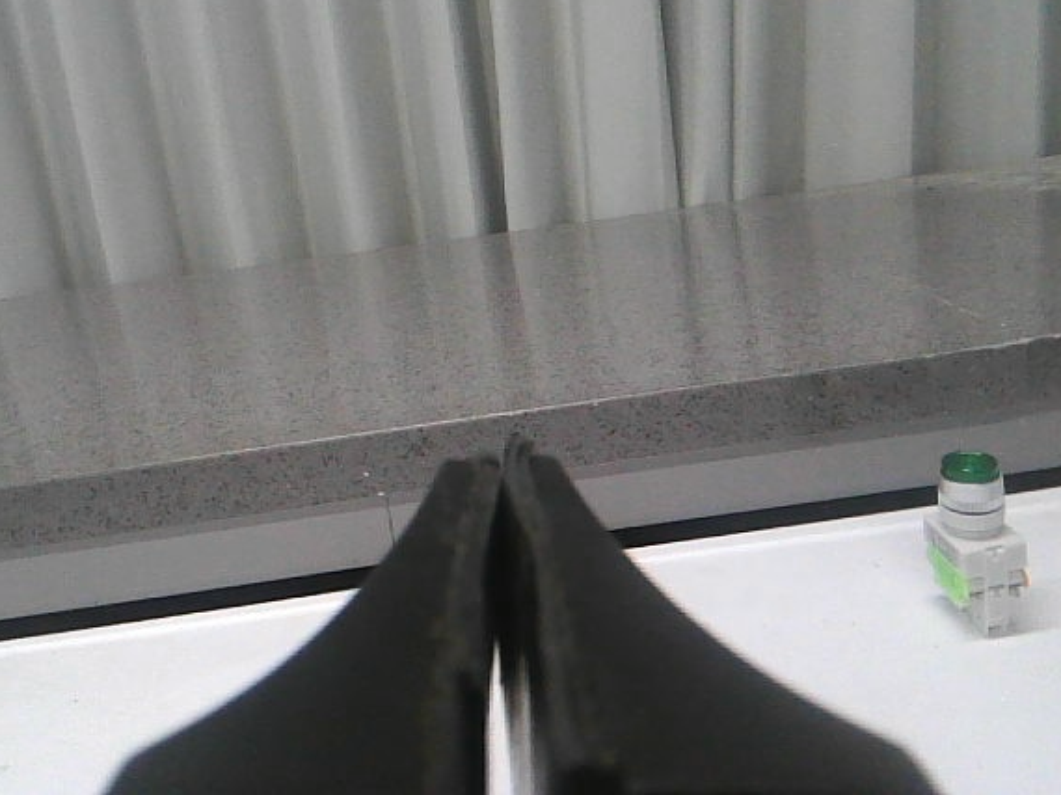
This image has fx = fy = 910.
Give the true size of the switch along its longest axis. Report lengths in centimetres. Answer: 9cm
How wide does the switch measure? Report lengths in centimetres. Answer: 4cm
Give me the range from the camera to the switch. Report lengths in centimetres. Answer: 42cm
